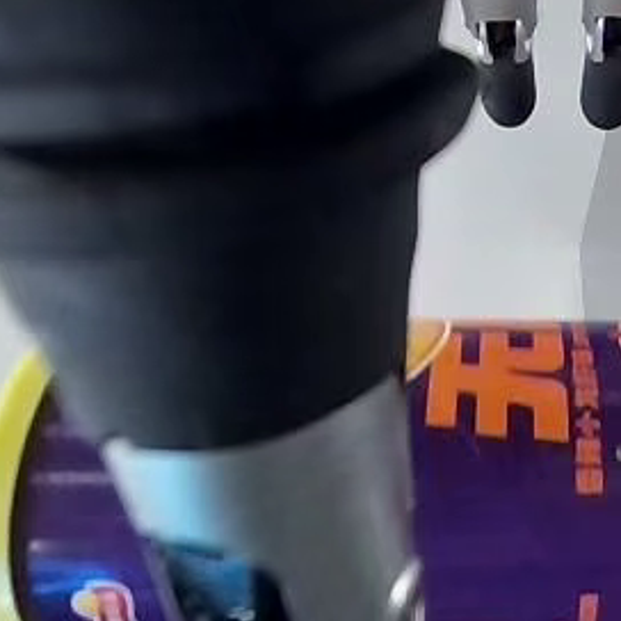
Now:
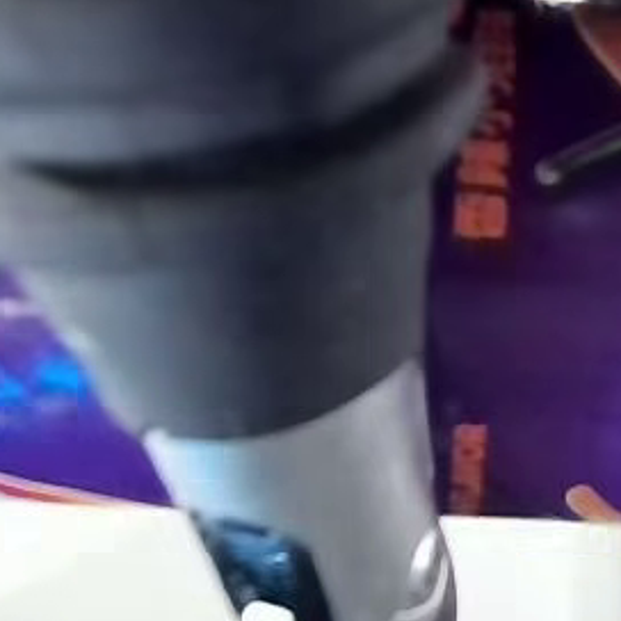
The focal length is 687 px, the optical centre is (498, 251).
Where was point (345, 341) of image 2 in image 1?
on the gripper
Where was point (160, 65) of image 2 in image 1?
on the gripper
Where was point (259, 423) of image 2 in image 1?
on the gripper
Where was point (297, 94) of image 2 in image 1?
on the gripper
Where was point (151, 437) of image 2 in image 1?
on the gripper
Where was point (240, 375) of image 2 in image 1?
on the gripper
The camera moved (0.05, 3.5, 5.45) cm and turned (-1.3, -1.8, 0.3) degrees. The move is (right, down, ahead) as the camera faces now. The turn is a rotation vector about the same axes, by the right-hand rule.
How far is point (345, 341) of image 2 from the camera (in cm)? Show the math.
Match in image 1: it moves with the camera, so can't triangulate
Estimated depth ≈ 6.4 cm
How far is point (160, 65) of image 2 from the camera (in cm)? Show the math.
Match in image 1: it moves with the camera, so can't triangulate
Estimated depth ≈ 4.6 cm
